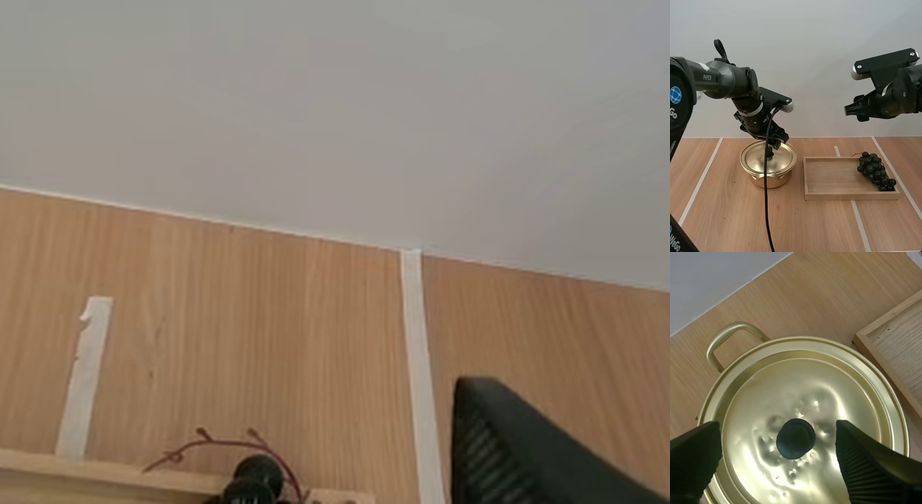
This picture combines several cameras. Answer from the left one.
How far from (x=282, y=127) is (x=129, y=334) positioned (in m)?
0.125

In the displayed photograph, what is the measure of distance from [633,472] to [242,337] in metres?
0.208

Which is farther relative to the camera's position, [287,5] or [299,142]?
[299,142]

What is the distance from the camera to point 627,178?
440 mm

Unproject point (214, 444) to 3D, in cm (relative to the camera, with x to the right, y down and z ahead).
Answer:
(-5.5, 8.6, 38.9)

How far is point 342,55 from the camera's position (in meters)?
0.372

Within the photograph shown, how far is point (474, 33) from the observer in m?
0.364

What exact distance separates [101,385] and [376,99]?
18.4 centimetres

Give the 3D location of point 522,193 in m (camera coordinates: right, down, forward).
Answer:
(0.099, -0.032, 0.449)

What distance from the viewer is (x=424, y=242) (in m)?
0.483

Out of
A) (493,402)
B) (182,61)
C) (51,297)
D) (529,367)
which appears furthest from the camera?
(529,367)

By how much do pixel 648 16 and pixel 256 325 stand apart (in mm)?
234

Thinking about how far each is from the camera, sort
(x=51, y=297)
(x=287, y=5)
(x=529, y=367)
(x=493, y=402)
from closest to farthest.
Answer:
1. (x=493, y=402)
2. (x=287, y=5)
3. (x=51, y=297)
4. (x=529, y=367)

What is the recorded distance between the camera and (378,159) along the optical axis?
42.9 centimetres

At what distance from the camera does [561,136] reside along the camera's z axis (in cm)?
41.5

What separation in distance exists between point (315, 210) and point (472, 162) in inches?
3.49

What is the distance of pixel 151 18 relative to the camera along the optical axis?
35.4cm

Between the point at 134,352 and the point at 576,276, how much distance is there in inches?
10.33

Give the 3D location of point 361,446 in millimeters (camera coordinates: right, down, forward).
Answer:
(12, 91, 408)

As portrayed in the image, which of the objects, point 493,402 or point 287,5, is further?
point 287,5

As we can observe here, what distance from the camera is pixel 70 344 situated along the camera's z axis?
40.0 cm

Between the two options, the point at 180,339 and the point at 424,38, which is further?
the point at 180,339

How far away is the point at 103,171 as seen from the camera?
43.4cm
